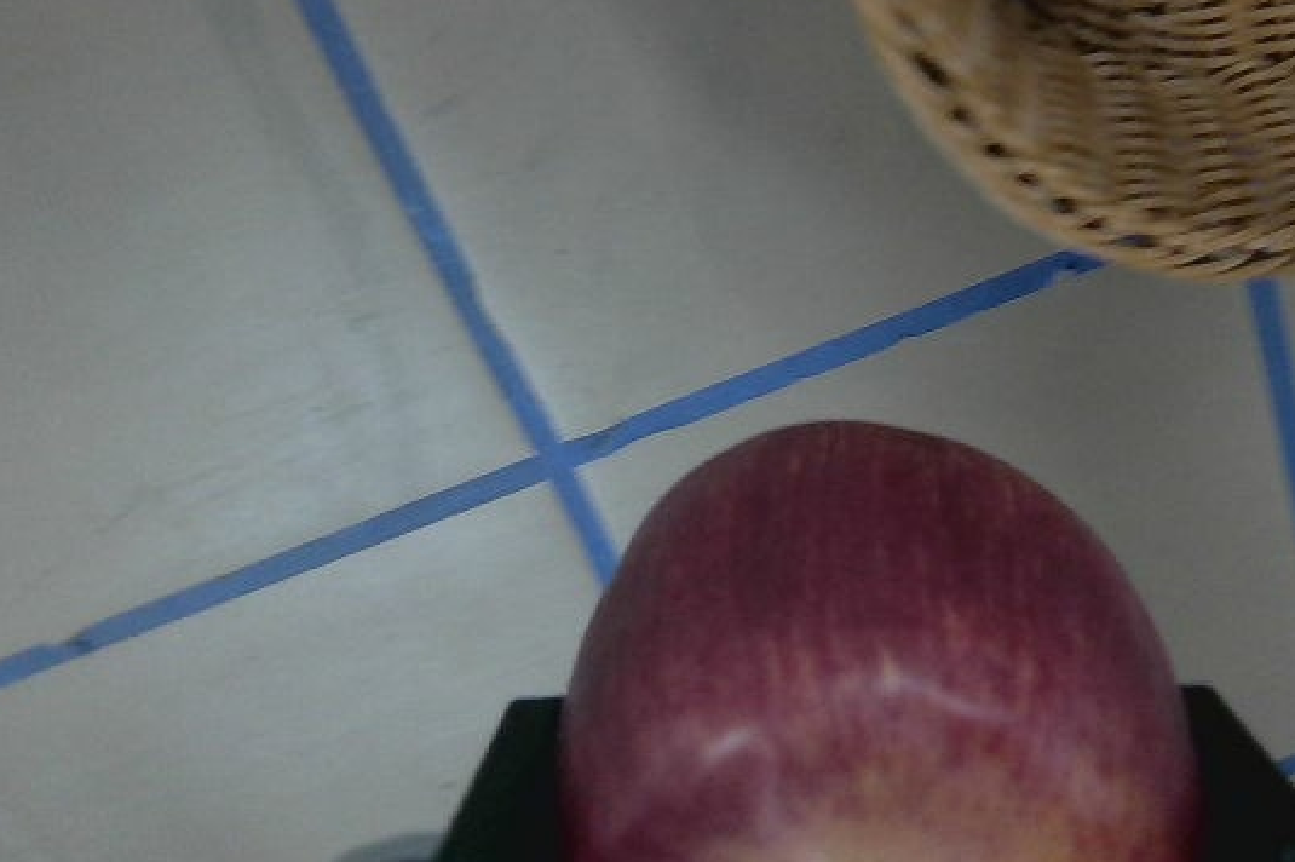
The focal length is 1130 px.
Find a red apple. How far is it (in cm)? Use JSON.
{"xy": [872, 684], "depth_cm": 11.6}
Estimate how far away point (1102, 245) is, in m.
0.286
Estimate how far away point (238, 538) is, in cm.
37.6
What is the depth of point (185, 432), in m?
0.361
